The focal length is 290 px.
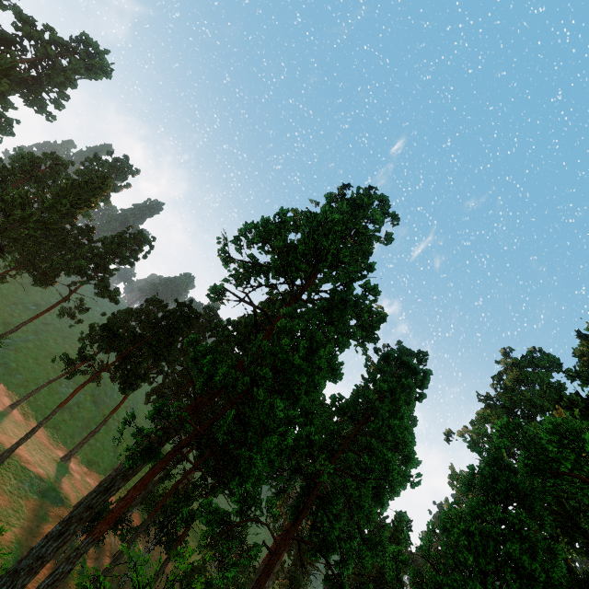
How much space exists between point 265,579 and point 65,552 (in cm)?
2118

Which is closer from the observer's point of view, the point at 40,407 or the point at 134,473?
the point at 134,473

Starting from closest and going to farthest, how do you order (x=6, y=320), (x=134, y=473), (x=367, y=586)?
(x=367, y=586) → (x=134, y=473) → (x=6, y=320)

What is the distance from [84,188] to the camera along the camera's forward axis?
171 feet

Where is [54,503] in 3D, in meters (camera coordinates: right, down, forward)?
(-24.97, 21.81, 30.67)

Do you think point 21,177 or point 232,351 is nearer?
point 232,351

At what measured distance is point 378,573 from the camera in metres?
36.0

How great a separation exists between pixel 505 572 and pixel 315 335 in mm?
15391

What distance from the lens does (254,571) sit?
40125 mm

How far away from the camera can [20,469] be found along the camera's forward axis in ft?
98.1

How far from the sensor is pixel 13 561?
70.4 feet

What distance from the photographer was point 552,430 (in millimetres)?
12617

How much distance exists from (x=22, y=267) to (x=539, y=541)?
68.7m

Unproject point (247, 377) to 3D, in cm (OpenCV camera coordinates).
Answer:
(-322, 566, 2000)

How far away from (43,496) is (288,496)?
101 ft

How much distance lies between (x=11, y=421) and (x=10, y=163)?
41.9 meters

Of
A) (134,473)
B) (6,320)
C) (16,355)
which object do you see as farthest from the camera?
(6,320)

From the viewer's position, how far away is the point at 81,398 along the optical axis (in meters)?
56.1

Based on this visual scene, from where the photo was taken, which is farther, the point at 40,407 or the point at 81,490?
the point at 40,407

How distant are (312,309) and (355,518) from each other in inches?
588

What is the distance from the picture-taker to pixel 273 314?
45.3 metres

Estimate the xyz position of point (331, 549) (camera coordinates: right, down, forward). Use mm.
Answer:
(2506, 17168, 19797)

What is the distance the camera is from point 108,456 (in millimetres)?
51938
